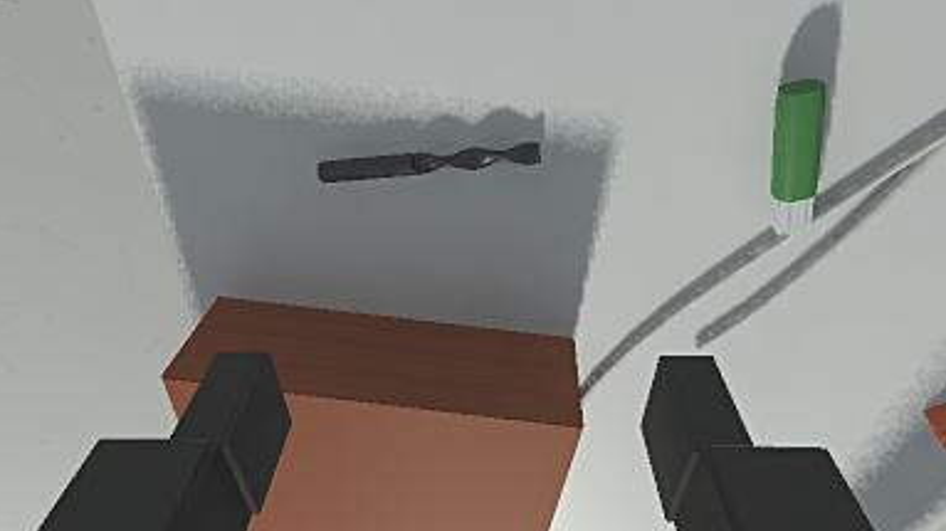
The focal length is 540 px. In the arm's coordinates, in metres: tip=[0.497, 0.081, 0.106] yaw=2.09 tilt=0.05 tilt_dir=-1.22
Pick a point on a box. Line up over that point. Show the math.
Box: pixel (398, 465)
Going straight down, the gripper lands at: (490, 166)
Gap right in the picture ≈ -0.036 m
Gap up in the picture ≈ -0.120 m
Picture right, in the arm's axes = (cos(yaw), sin(yaw)) = (cos(2.09), sin(2.09)) = (-0.496, 0.868)
Picture up, in the arm's axes = (-sin(yaw), cos(yaw)) = (-0.868, -0.496)
Move = gap right × picture right + gap up × picture up = -0.036 × (-0.496, 0.868) + (-0.120) × (-0.868, -0.496) = (0.122, 0.028) m
Goal = tip + move = (0.497, 0.081) + (0.122, 0.028) = (0.619, 0.109) m
Length of the move = √(0.122² + 0.028²) = 0.125 m
Lined up before the move (within 0.02 m)? 0.125 ≥ 0.02, so no
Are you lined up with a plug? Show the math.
Plug: pixel (796, 154)
Going straight down, the gripper lands at: (490, 166)
Gap right in the picture ≈ 0.106 m
Gap up in the picture ≈ 0.013 m
Picture right, in the arm's axes = (cos(yaw), sin(yaw)) = (cos(2.09), sin(2.09)) = (-0.496, 0.868)
Picture up, in the arm's axes = (-sin(yaw), cos(yaw)) = (-0.868, -0.496)
Move = gap right × picture right + gap up × picture up = 0.106 × (-0.496, 0.868) + 0.013 × (-0.868, -0.496) = (-0.064, 0.086) m
Goal = tip + move = (0.497, 0.081) + (-0.064, 0.086) = (0.433, 0.167) m
Length of the move = √((-0.064)² + 0.086²) = 0.107 m
Lined up (within 0.02 m)? 0.107 ≥ 0.02, so no
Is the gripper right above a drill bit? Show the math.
Drill bit: pixel (423, 164)
Going straight down, the gripper lands at: (490, 166)
Gap right in the picture ≈ -0.024 m
Gap up in the picture ≈ 0.004 m
Picture right, in the arm's axes = (cos(yaw), sin(yaw)) = (cos(2.09), sin(2.09)) = (-0.496, 0.868)
Picture up, in the arm's axes = (-sin(yaw), cos(yaw)) = (-0.868, -0.496)
Move = gap right × picture right + gap up × picture up = -0.024 × (-0.496, 0.868) + 0.004 × (-0.868, -0.496) = (0.008, -0.023) m
Goal = tip + move = (0.497, 0.081) + (0.008, -0.023) = (0.505, 0.058) m
Length of the move = √(0.008² + (-0.023)²) = 0.024 m
Lined up (within 0.02 m)? 0.024 ≥ 0.02, so no
